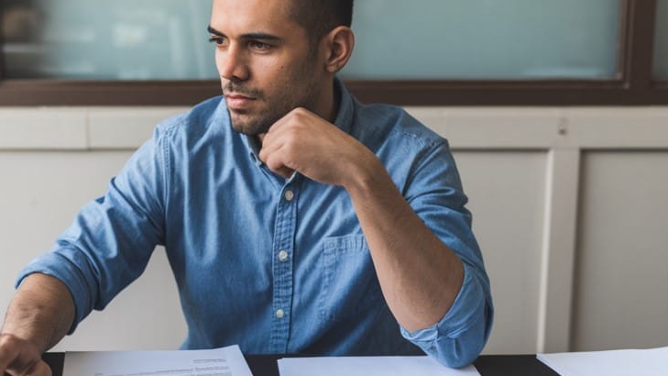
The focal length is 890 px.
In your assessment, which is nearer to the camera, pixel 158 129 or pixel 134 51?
pixel 158 129

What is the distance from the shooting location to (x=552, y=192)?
7.81 feet

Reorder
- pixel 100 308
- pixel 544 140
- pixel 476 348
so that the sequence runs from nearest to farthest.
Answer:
pixel 476 348, pixel 100 308, pixel 544 140

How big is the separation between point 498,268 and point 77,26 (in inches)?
51.4

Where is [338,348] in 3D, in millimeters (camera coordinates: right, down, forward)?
(7, 271, 1498)

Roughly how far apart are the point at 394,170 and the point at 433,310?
0.34 m

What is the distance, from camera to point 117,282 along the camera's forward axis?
149 cm

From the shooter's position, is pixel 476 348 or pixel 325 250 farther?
pixel 325 250

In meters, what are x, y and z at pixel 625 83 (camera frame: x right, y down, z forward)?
(0.76, -0.27, 2.42)

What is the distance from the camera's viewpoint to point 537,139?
235cm

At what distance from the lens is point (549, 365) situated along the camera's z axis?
1255 mm

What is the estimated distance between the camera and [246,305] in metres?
1.51

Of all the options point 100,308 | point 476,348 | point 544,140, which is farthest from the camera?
point 544,140

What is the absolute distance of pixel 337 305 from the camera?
1473 millimetres

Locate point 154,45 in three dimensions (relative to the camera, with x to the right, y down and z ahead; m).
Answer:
(-0.48, -0.39, 2.38)

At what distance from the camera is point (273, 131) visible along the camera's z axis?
1296 millimetres

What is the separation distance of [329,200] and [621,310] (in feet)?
4.22

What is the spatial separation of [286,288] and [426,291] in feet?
1.07

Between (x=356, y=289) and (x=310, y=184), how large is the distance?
0.65 feet

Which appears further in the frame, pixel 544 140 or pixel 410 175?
pixel 544 140

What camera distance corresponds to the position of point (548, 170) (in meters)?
2.38

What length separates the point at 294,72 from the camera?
1520mm

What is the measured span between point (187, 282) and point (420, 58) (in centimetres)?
113
